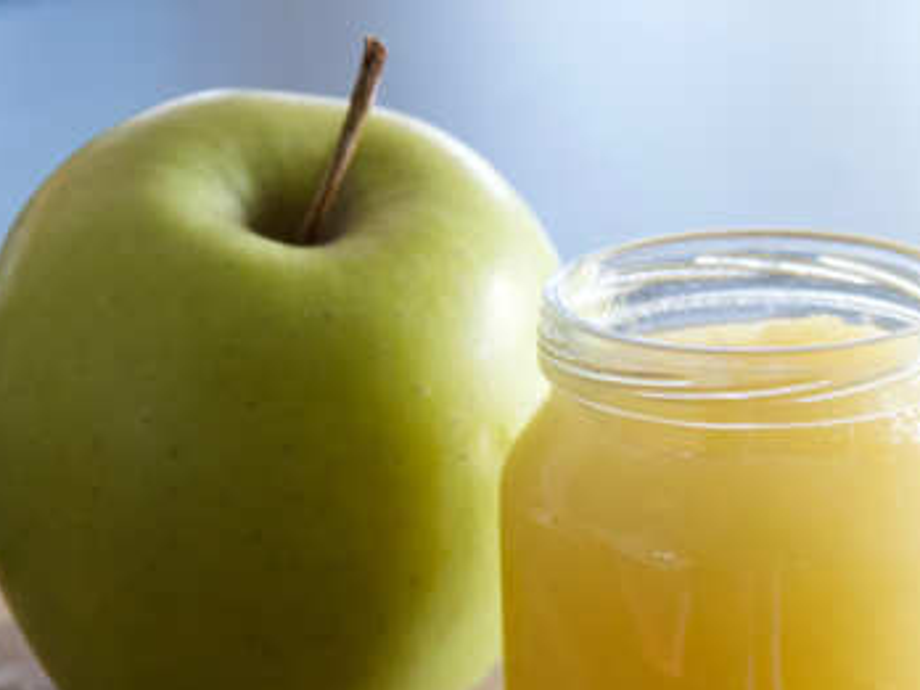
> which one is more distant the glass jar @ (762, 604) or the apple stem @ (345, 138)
the apple stem
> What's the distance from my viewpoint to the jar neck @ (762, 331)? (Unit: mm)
312 millimetres
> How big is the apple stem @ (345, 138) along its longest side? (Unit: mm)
26 millimetres
